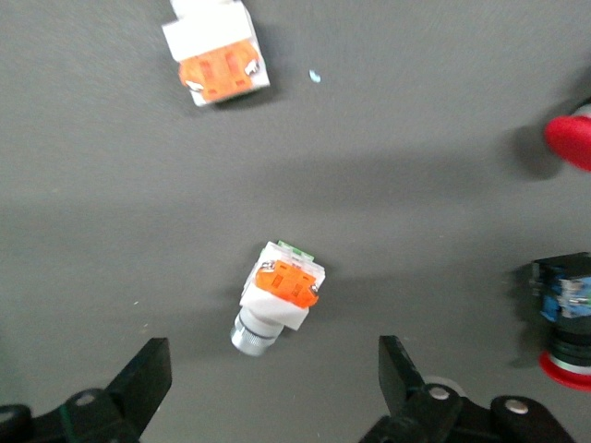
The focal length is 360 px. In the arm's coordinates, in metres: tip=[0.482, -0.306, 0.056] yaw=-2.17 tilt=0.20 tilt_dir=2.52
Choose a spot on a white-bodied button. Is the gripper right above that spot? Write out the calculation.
White-bodied button: at (277, 301)
Going straight down, the gripper lands at: (279, 317)
Gap right in the picture ≈ -0.001 m
Gap up in the picture ≈ 0.010 m
Picture right, in the arm's axes = (cos(yaw), sin(yaw)) = (cos(-2.17), sin(-2.17)) = (-0.564, -0.826)
Picture up, in the arm's axes = (-sin(yaw), cos(yaw)) = (0.826, -0.564)
Move = gap right × picture right + gap up × picture up = -0.001 × (-0.564, -0.826) + 0.010 × (0.826, -0.564) = (0.009, -0.005) m
Goal = tip + move = (0.482, -0.306) + (0.009, -0.005) = (0.491, -0.311) m
Length of the move = √(0.009² + (-0.005)²) = 0.010 m
Lined up (within 0.02 m)? 0.010 < 0.02, so yes
